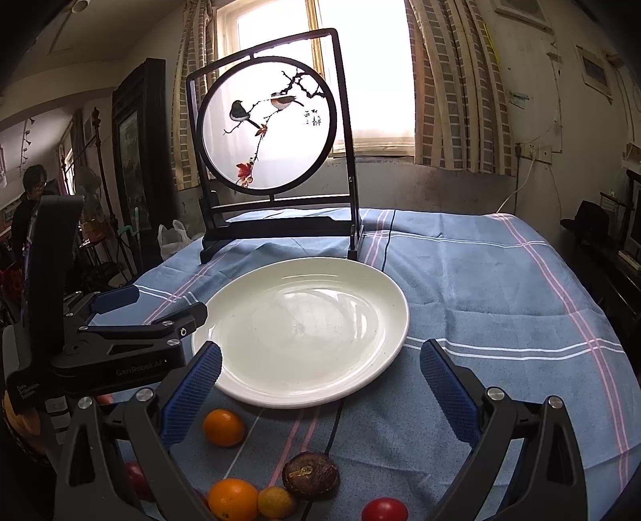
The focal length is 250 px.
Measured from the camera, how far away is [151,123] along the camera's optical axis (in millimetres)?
1063

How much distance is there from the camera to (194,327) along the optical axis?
0.150m

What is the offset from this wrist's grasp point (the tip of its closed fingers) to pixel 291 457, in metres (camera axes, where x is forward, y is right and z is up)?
(0.029, -0.026, -0.113)

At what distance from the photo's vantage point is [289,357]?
9.93 inches

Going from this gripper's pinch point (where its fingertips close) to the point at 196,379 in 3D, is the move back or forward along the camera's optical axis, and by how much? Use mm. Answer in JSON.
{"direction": "back", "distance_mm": 45}

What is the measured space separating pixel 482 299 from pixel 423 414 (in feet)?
0.662

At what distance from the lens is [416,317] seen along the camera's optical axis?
0.956 ft

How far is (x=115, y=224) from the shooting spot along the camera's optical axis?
156.2cm

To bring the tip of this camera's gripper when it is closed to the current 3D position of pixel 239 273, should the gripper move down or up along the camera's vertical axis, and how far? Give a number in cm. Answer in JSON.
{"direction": "up", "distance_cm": 3.5}

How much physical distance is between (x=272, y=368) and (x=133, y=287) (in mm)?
168

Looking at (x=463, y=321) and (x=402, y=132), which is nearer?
(x=463, y=321)

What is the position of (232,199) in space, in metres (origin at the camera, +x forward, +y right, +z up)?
(1.346, -0.528, 0.432)

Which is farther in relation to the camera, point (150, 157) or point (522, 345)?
point (150, 157)

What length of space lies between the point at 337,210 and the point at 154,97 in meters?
1.505

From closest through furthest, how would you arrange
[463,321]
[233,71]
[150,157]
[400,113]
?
[463,321] < [233,71] < [400,113] < [150,157]

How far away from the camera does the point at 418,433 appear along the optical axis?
16.1 centimetres

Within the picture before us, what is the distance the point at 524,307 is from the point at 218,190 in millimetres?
1493

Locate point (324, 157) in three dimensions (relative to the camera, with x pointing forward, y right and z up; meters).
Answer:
(0.428, 0.004, 0.217)

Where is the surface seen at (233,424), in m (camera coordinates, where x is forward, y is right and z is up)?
(0.164, -0.073, -0.123)

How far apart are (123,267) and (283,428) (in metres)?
2.575

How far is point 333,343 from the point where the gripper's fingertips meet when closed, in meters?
0.143

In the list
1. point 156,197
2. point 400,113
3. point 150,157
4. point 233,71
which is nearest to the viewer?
point 233,71

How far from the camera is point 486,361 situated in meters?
0.209

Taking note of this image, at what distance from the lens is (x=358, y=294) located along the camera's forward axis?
0.333 m

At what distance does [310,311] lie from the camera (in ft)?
1.044

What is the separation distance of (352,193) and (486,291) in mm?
285

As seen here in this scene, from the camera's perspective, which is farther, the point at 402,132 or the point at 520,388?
the point at 402,132
